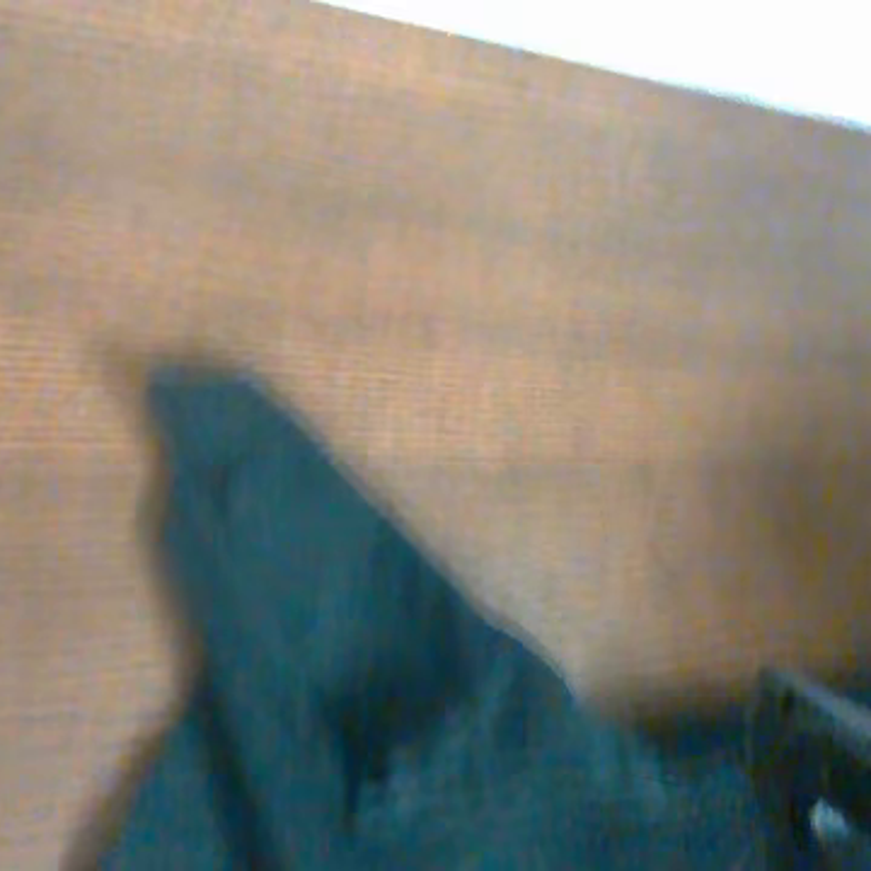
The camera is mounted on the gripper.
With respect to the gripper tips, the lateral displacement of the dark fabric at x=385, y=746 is 0.5 centimeters to the right.
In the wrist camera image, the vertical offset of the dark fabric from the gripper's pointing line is 9.1 centimeters down.
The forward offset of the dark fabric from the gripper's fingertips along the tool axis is 7.8 centimeters.
